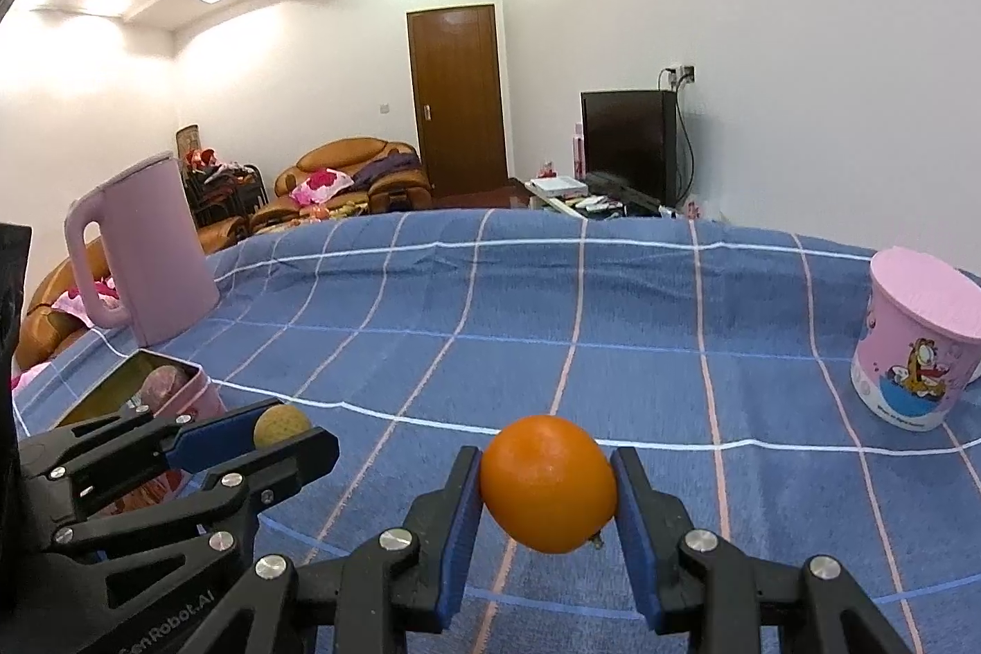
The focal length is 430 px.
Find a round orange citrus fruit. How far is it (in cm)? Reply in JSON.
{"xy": [548, 483], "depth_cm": 10.0}
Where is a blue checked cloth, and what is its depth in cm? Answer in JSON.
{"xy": [702, 345], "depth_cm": 28.3}
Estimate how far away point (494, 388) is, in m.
0.259
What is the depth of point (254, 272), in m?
0.426
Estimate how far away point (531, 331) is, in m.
0.311
